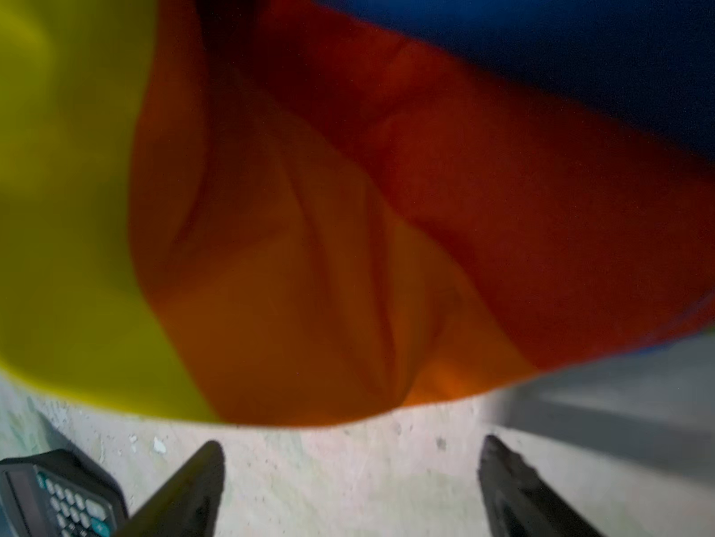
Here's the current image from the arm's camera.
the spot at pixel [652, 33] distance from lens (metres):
0.072
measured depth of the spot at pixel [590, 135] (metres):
0.079
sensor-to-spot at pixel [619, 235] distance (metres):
0.079
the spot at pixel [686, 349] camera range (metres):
0.080
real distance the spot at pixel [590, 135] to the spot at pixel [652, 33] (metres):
0.021
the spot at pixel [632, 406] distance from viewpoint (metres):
0.088
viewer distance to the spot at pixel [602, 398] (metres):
0.091
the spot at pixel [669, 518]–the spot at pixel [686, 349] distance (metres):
0.051
